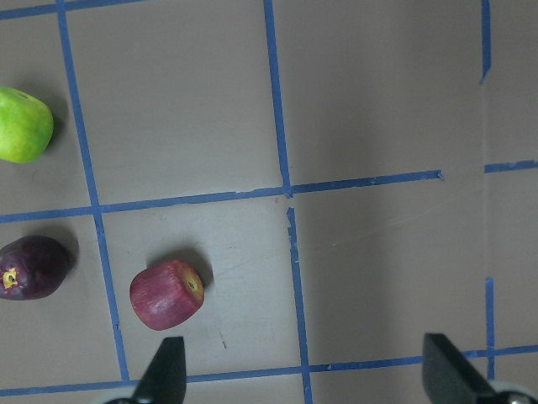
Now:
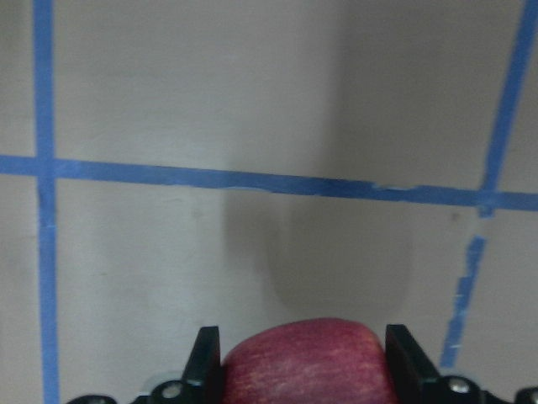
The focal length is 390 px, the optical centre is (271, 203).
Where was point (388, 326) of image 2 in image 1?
on the gripper
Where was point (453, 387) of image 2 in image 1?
on the gripper
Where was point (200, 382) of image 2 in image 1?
on the gripper
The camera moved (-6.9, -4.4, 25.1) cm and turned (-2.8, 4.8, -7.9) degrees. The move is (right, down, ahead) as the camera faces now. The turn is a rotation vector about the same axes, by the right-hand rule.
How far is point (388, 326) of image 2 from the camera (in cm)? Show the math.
Match in image 1: it moves with the camera, so can't triangulate
Depth ≈ 14.9 cm
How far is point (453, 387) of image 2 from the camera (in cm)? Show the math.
Match in image 1: it moves with the camera, so can't triangulate
Depth ≈ 10.5 cm
